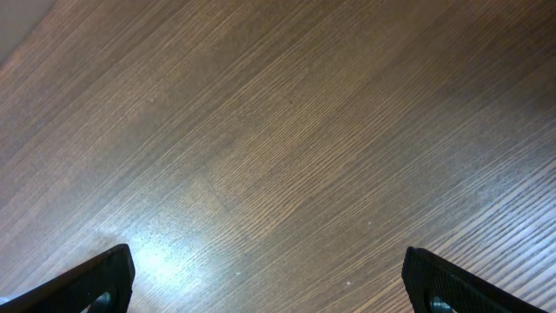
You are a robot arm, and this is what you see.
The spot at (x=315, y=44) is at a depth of 304 mm.
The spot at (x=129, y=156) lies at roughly 340 mm from the camera.
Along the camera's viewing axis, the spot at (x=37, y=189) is 361 mm out.
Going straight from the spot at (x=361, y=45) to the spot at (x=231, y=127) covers 166 mm.
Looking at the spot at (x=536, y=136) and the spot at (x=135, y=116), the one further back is the spot at (x=135, y=116).
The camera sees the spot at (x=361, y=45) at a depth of 297 mm.
